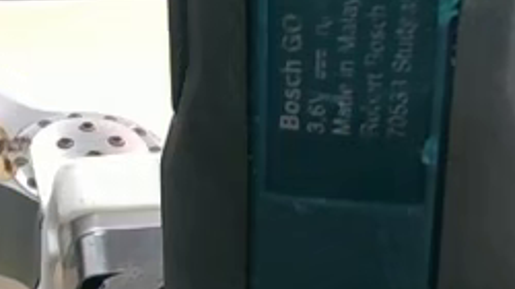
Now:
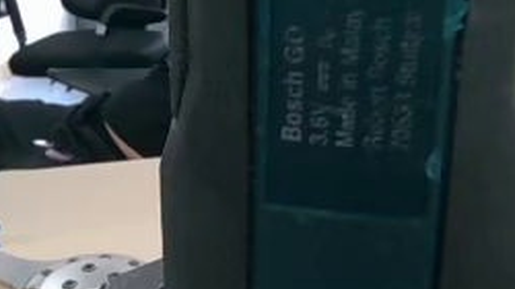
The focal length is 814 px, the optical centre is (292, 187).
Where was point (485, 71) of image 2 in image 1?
on the gripper
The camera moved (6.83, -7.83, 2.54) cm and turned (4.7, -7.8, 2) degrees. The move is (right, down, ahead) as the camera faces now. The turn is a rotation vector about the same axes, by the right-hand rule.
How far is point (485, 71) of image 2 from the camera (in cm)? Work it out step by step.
In image 1: it moves with the camera, so can't triangulate
Estimated depth: about 5.9 cm
